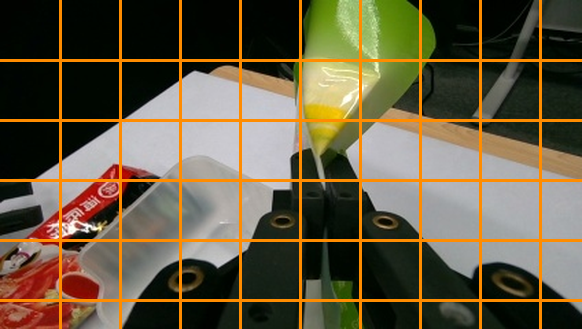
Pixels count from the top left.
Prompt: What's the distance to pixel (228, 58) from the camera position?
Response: I'd estimate 141.0 centimetres.

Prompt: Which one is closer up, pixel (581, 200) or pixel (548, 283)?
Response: Pixel (548, 283) is closest.

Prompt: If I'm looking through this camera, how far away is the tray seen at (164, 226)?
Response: The tray seen at (164, 226) sits about 27.6 centimetres away.

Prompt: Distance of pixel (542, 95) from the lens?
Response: 127.7 centimetres or so.

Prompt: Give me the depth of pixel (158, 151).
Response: Depth: 43.4 centimetres.

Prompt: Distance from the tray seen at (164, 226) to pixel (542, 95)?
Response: Roughly 160.7 centimetres in a straight line.

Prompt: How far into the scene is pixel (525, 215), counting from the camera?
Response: Around 26.8 centimetres.

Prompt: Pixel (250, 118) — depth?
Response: 44.4 centimetres, roughly.

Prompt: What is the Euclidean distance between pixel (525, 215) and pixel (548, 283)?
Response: Roughly 6.1 centimetres.

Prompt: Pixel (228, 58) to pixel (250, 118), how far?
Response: That's roughly 108.5 centimetres.

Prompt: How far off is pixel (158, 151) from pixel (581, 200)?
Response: Roughly 48.7 centimetres in a straight line.

